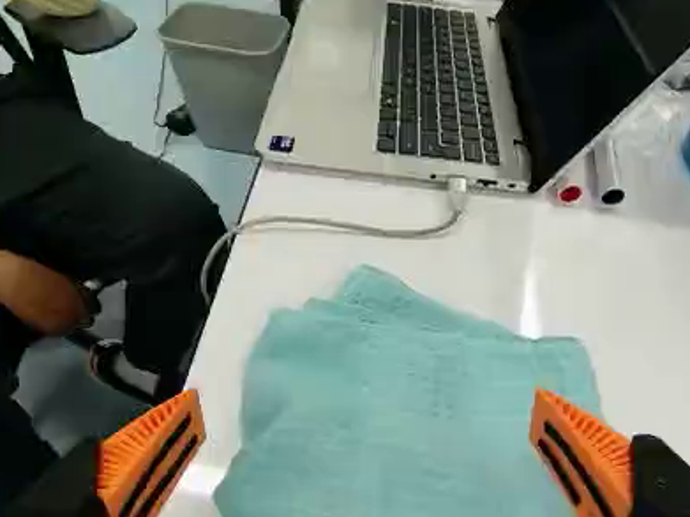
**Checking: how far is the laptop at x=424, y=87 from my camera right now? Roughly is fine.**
The camera is separated from the laptop at x=424, y=87 by 0.42 m.

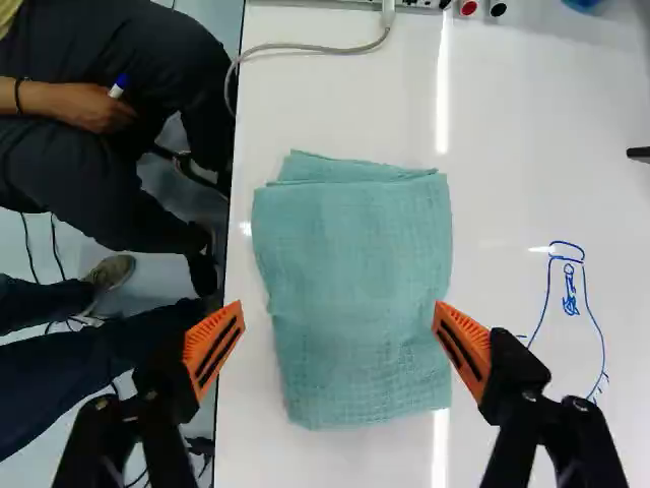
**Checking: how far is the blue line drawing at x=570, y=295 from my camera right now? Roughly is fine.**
The camera is separated from the blue line drawing at x=570, y=295 by 0.25 m.

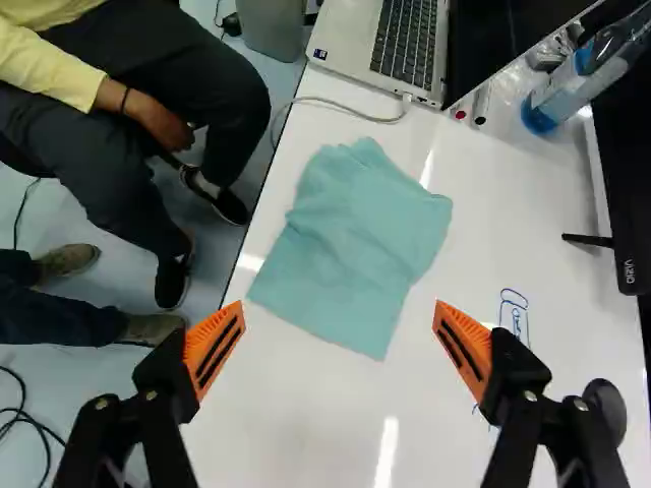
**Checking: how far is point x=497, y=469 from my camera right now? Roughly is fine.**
The camera is separated from point x=497, y=469 by 0.08 m.

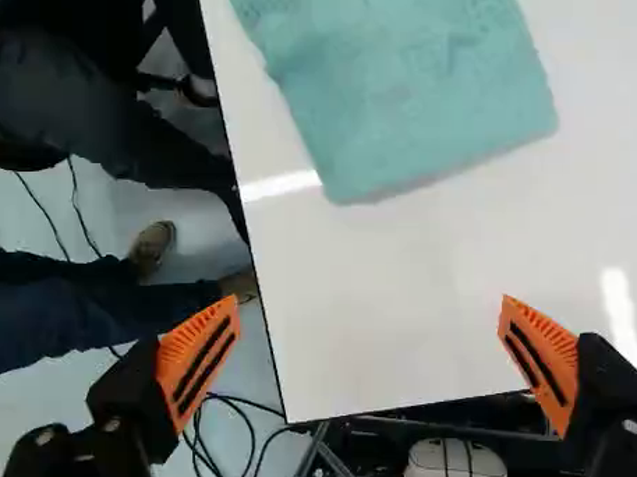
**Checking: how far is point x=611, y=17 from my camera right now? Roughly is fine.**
The camera is separated from point x=611, y=17 by 0.18 m.

